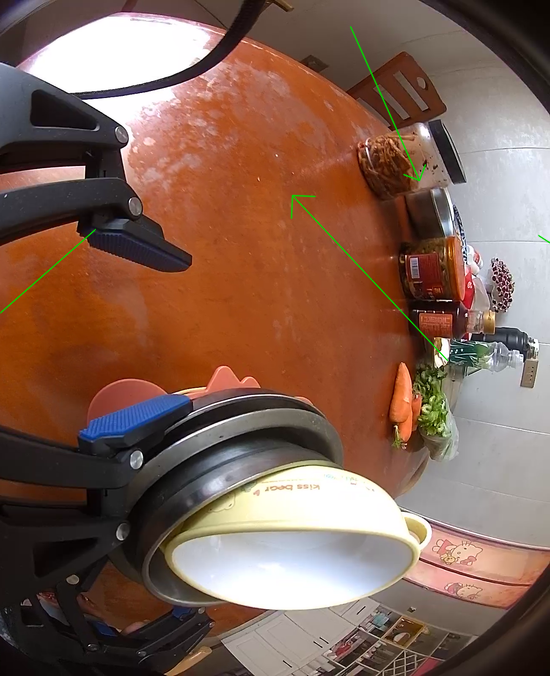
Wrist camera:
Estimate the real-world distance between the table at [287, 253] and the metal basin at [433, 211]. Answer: about 0.331 m
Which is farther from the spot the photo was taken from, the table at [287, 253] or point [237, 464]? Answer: the table at [287, 253]
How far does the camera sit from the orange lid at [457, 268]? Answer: about 0.281 m
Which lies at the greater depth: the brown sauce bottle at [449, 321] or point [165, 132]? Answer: the brown sauce bottle at [449, 321]
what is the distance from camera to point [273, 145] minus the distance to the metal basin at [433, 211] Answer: about -0.132 m
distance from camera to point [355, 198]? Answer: about 0.272 m
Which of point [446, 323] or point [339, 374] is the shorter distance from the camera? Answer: point [339, 374]
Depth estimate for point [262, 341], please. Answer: about 0.201 m
